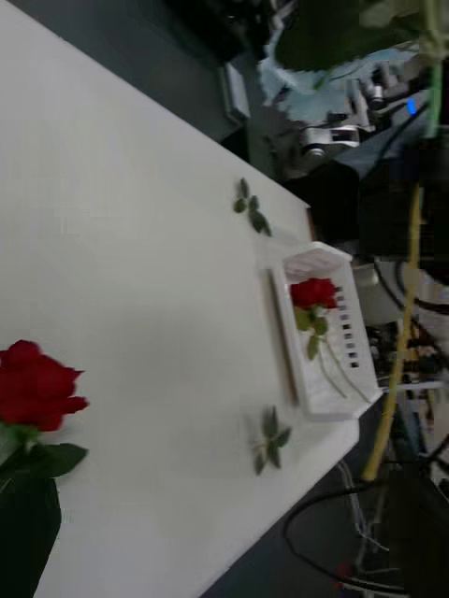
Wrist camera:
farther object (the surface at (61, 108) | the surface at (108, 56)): The surface at (108, 56).
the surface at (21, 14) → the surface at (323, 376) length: 843 millimeters.
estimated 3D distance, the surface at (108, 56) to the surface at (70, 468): 1926 millimeters.
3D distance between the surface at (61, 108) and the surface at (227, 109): 2408 millimeters.
